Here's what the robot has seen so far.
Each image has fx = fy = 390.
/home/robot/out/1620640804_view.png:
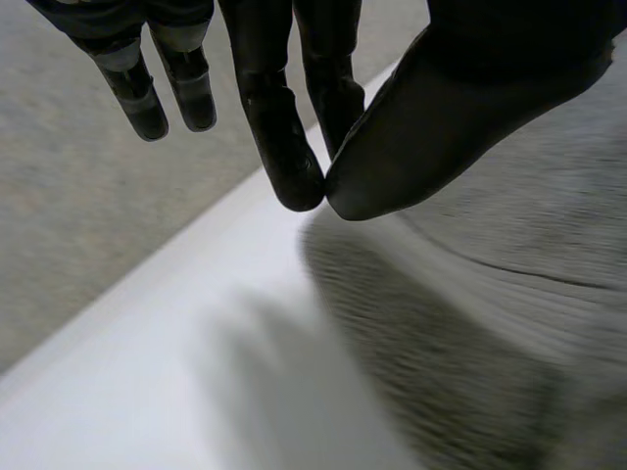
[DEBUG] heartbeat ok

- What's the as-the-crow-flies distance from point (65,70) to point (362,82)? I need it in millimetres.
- My estimate is 467 mm.
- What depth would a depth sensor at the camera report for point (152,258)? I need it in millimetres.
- Maybe 524 mm.
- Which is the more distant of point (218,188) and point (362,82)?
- Probably point (362,82).
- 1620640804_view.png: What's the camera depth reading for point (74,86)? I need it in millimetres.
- 471 mm from the camera.
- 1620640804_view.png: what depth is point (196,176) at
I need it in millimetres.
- Around 562 mm.
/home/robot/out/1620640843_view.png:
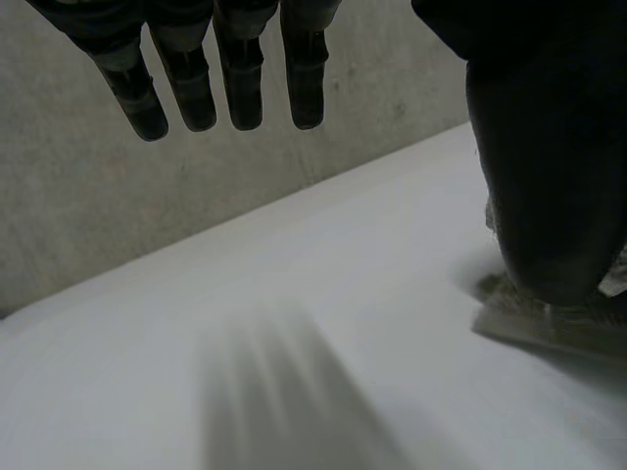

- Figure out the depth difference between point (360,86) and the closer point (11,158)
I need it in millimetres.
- Roughly 177 mm.
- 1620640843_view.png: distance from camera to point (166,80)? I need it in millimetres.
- Somewhere near 606 mm.
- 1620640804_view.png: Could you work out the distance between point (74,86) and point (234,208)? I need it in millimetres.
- They're about 244 mm apart.
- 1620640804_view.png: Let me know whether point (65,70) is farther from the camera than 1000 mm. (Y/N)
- N
